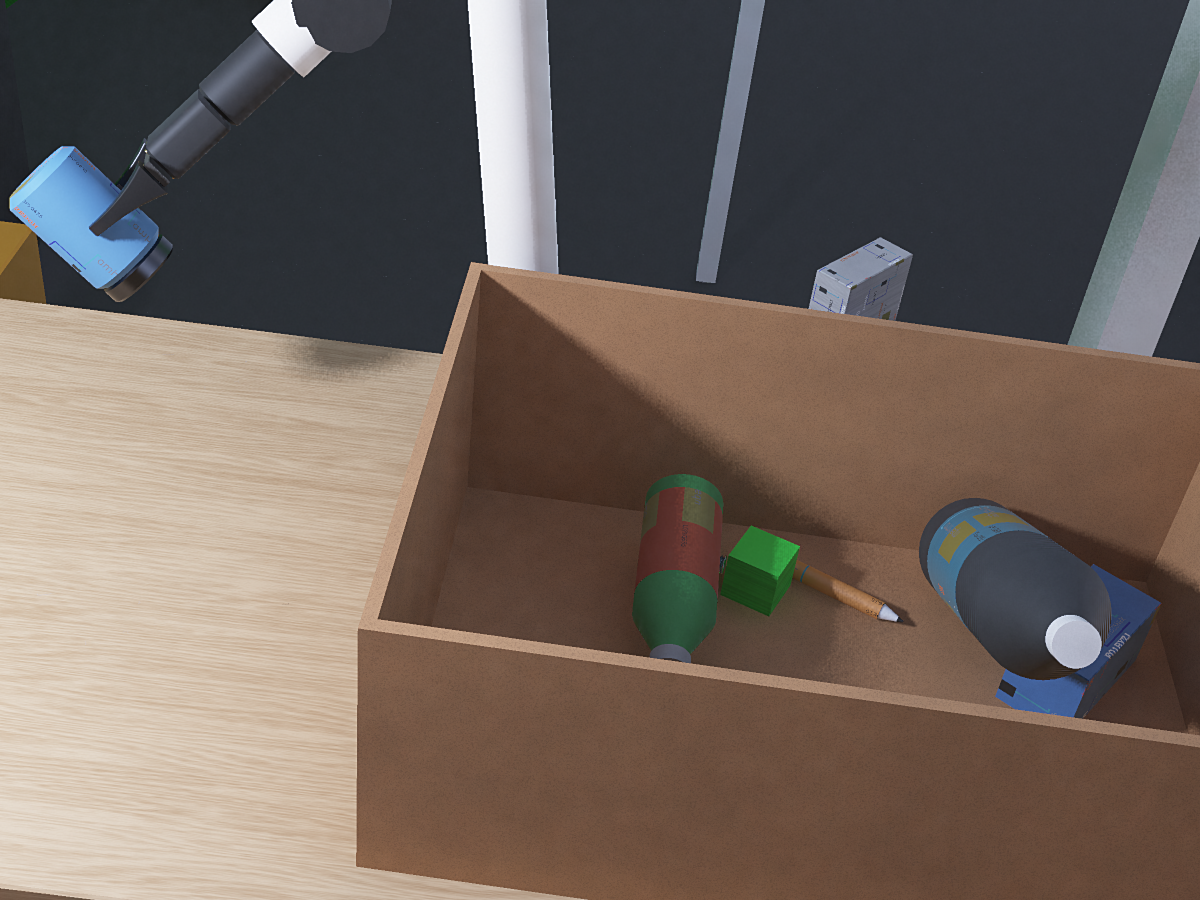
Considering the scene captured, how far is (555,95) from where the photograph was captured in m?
3.90

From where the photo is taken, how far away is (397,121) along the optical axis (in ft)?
12.15

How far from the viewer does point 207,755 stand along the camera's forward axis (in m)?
1.06

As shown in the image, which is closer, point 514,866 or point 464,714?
point 464,714

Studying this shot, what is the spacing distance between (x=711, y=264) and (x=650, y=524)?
2.12m

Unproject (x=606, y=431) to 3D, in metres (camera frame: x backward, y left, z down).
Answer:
(-1.253, -0.005, -0.015)

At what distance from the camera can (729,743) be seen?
2.927 feet

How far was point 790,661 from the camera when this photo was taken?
1.18 metres

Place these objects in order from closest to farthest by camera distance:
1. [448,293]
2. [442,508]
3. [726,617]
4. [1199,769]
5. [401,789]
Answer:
1. [1199,769]
2. [401,789]
3. [442,508]
4. [726,617]
5. [448,293]

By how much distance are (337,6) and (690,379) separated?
0.39 m

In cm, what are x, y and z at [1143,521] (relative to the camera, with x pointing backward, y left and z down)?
(-125.8, -44.7, 5.9)

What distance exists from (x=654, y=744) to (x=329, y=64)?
3.31 meters

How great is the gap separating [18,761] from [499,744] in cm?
35.8

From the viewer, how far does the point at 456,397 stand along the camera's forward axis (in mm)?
1121

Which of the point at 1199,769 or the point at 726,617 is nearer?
the point at 1199,769

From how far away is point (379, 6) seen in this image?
1.14 m

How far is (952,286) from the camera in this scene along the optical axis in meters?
3.37
